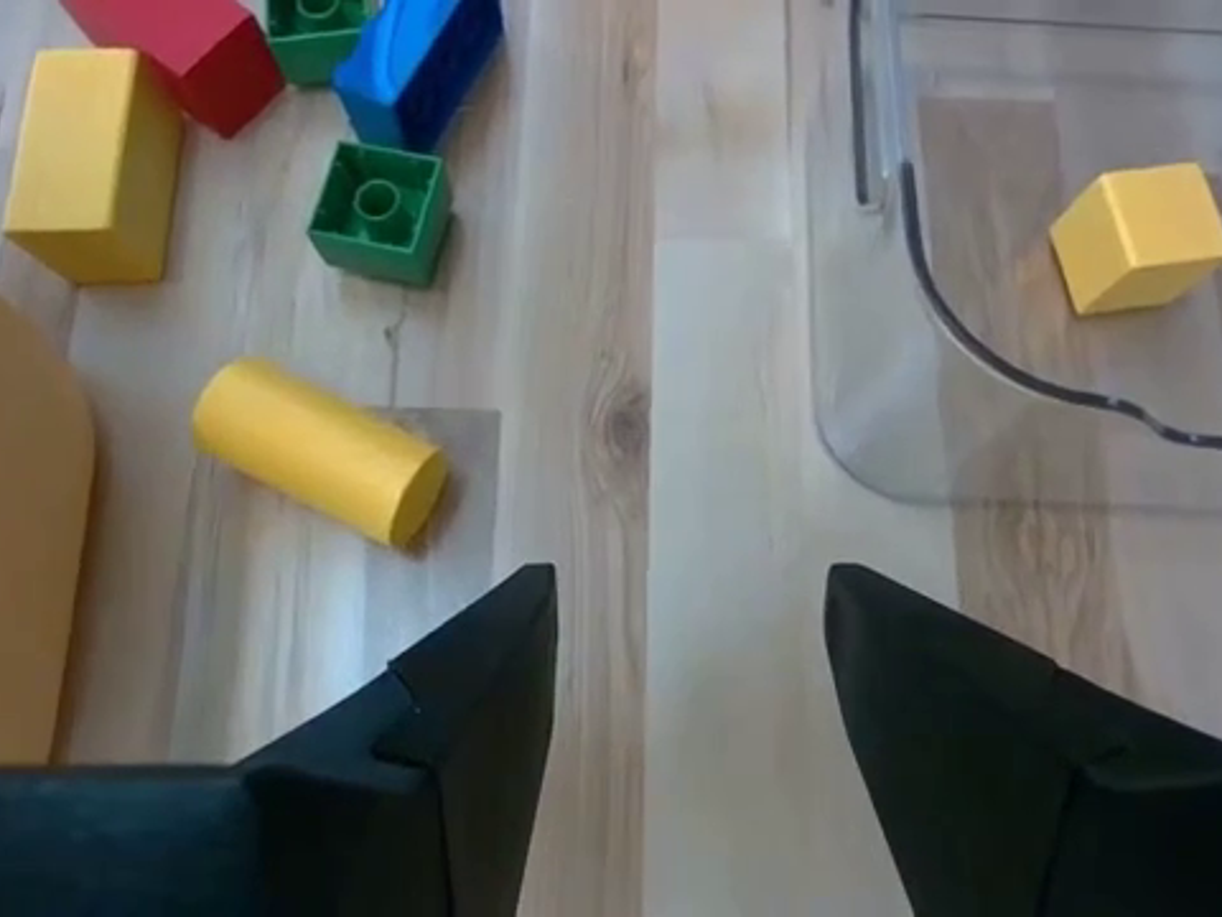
The estimated width of the yellow cylinder is 2.9 centimetres.
The length of the yellow cylinder is about 6.9 centimetres.
Looking through the camera, the yellow cylinder is about 21.4 centimetres away.
